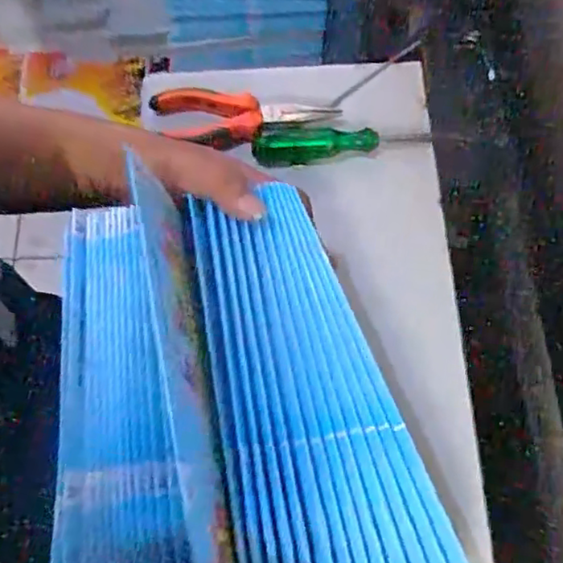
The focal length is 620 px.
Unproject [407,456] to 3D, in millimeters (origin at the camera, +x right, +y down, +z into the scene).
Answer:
(68, 95, 333)

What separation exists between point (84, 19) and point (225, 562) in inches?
48.36

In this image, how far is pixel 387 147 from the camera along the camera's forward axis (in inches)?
20.12

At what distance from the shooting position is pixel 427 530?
1.066 feet

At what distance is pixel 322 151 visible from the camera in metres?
0.511

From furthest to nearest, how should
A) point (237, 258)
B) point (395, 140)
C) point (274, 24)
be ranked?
point (274, 24) → point (395, 140) → point (237, 258)

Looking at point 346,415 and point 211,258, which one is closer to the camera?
point 346,415

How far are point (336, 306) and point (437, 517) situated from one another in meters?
0.126

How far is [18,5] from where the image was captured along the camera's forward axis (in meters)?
1.261

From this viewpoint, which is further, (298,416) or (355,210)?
(355,210)

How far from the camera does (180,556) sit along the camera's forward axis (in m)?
0.316

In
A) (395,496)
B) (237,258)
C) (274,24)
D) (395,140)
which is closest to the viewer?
(395,496)

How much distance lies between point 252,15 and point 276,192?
0.943 m

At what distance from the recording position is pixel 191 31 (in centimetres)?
124.5

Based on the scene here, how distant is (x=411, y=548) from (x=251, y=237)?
0.191 metres

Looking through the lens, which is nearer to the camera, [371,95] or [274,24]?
[371,95]

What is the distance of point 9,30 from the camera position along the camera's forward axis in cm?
129.5

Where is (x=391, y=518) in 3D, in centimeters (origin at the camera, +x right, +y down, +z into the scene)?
(5.8, 12.6, 32.6)

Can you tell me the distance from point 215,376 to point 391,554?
134mm

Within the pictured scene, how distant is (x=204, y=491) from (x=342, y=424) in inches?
3.27

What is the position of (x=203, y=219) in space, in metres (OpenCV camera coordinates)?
(-0.047, -0.037, 0.375)

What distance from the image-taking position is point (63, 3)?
1.250 m

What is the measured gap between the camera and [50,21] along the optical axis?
1.277 meters
